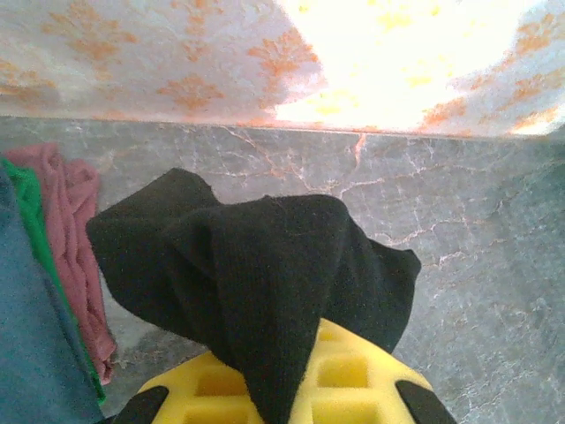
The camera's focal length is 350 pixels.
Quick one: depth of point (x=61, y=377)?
roughly 20.7 centimetres
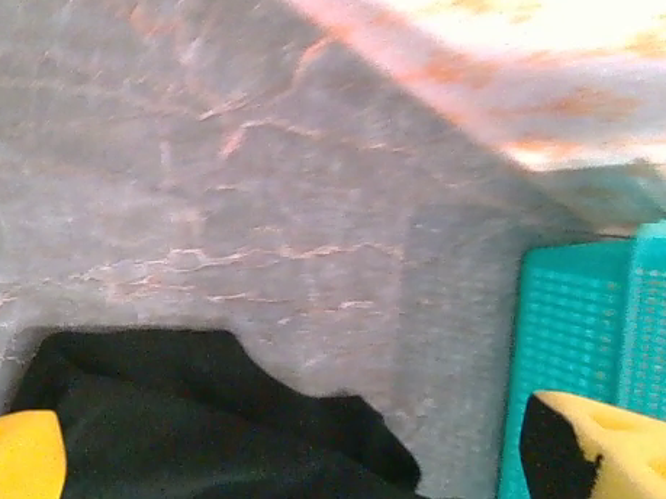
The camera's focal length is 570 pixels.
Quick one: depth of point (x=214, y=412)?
roughly 28.3 centimetres
